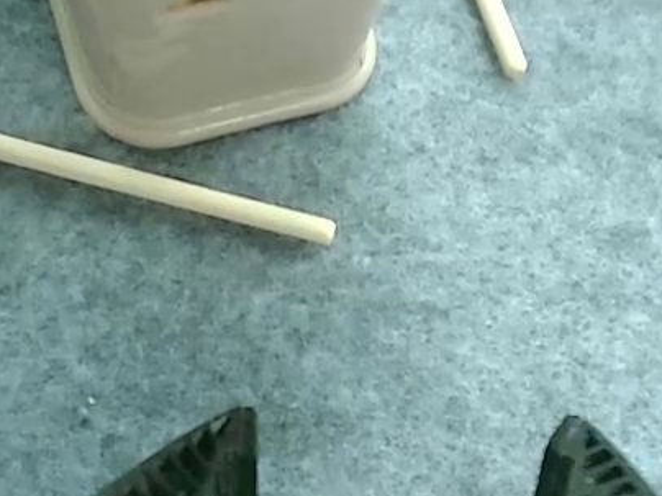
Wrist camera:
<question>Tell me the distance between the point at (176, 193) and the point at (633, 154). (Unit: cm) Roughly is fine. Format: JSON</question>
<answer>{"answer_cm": 12}</answer>
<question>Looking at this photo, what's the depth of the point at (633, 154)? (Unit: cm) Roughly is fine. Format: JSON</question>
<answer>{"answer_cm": 20}</answer>
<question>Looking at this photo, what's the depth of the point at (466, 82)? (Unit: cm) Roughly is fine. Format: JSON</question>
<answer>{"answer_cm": 19}</answer>
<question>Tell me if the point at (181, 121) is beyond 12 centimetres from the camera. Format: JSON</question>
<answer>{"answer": true}</answer>
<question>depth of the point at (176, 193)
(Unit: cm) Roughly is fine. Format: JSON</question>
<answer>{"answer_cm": 16}</answer>
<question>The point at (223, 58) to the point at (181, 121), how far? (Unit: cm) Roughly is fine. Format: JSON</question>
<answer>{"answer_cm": 2}</answer>
